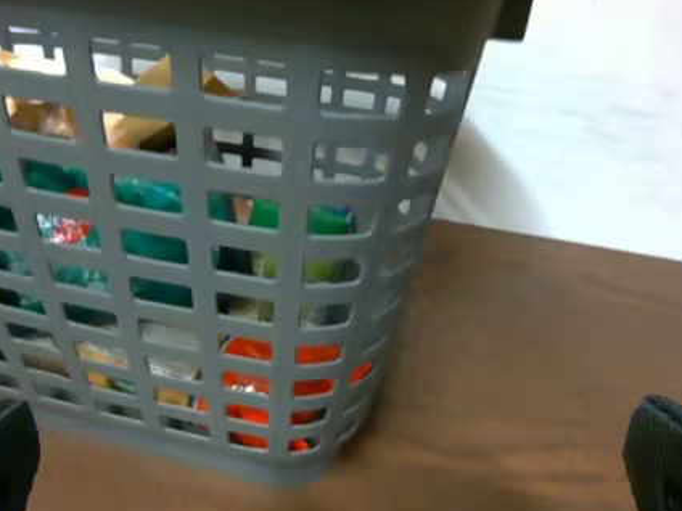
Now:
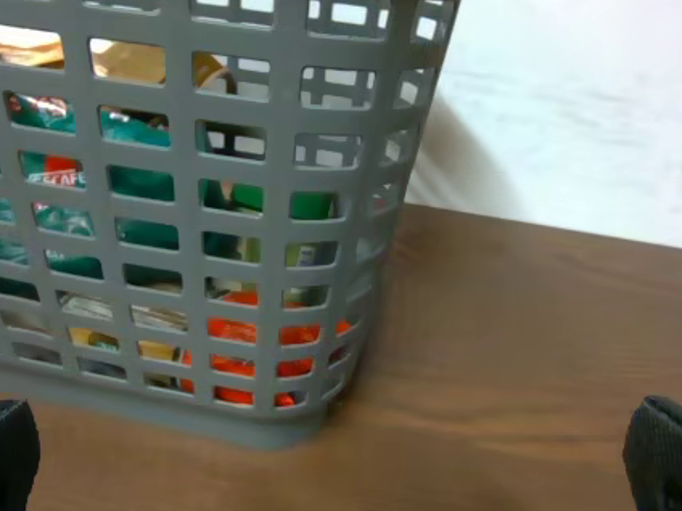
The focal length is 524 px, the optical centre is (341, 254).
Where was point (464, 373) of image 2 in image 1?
[481, 405]
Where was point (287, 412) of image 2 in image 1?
[301, 456]
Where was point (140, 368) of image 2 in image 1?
[157, 412]
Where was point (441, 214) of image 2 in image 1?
[460, 229]
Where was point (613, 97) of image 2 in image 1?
[639, 112]
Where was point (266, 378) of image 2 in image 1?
[280, 426]
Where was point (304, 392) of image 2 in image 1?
[318, 438]
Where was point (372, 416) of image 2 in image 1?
[387, 452]
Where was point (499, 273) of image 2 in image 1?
[518, 295]
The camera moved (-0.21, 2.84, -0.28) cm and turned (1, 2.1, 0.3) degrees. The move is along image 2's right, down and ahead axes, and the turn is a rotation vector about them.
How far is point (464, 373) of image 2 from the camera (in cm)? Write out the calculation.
Same point in image 1: (481, 405)
Lens distortion: small
Corrected for the turn = (481, 405) rotated by (-1, -2.1, -0.3) degrees = (462, 413)
Parallax in y = 413 - 373 = 40 px
Pixels from centre = 413 - 254 = 159 px
Depth = (focal length × move down - pixels from centre × move ahead) / parallax = (524 × 2.84 - 159 × (-0.28)) / 40 = (1488.16 - (-44.52)) / 40 = 1532.68 / 40 = 38.3 cm
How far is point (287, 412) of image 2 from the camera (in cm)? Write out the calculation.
Same point in image 1: (301, 456)
Lens distortion: small
Corrected for the turn = (301, 456) rotated by (-1, -2.1, -0.3) degrees = (282, 468)
Parallax in y = 468 - 412 = 56 px
Pixels from centre = 468 - 254 = 214 px
Depth = (focal length × move down - pixels from centre × move ahead) / parallax = (524 × 2.84 - 214 × (-0.28)) / 56 = (1488.16 - (-59.92)) / 56 = 1548.08 / 56 = 27.6 cm
